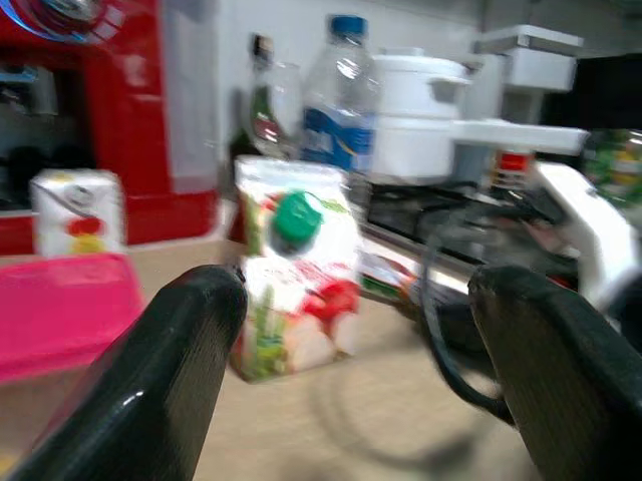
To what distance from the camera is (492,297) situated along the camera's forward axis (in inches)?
3.60

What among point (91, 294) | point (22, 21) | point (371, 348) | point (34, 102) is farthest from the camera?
point (34, 102)

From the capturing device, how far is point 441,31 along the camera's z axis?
82.4 centimetres

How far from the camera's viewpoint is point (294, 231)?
0.214 m

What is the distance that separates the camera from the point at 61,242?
0.239 meters

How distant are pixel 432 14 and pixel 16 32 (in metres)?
0.731

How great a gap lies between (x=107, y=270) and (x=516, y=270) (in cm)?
17.7

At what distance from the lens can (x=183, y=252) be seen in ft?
1.313

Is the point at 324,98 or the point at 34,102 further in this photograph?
the point at 34,102

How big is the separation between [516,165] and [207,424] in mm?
739

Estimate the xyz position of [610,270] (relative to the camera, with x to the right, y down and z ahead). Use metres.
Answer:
(0.124, 0.013, 0.178)

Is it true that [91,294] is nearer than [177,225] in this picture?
Yes

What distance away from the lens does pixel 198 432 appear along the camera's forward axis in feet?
0.243

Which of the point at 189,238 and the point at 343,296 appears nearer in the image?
the point at 343,296

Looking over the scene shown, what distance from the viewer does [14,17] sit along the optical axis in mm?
307

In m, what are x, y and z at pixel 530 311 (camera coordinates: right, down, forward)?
(0.038, 0.013, 0.075)

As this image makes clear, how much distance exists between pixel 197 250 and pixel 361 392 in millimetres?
255

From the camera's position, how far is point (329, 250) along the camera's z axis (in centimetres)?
22.5

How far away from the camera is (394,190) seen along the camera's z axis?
0.582 metres

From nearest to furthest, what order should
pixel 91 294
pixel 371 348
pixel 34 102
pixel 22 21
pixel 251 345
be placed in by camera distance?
1. pixel 91 294
2. pixel 251 345
3. pixel 371 348
4. pixel 22 21
5. pixel 34 102

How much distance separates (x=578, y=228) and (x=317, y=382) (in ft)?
0.489

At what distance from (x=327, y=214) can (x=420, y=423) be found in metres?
0.116

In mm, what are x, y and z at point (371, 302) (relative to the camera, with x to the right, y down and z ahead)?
(35, 47, 314)
